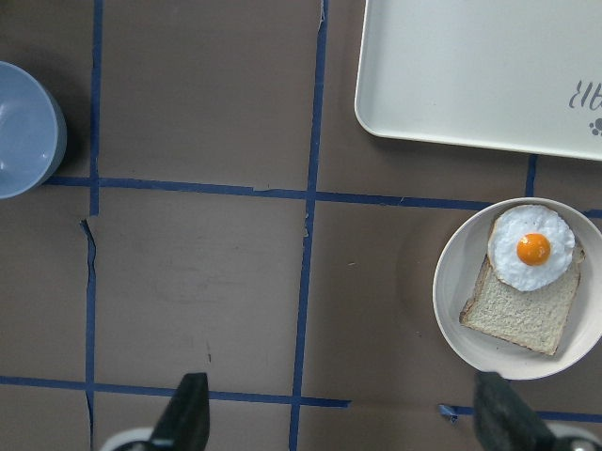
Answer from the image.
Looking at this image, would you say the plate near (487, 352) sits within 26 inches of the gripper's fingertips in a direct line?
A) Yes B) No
A)
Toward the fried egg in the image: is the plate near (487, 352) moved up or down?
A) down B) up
B)
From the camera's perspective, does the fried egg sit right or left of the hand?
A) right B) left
A)
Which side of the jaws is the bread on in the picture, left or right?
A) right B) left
A)
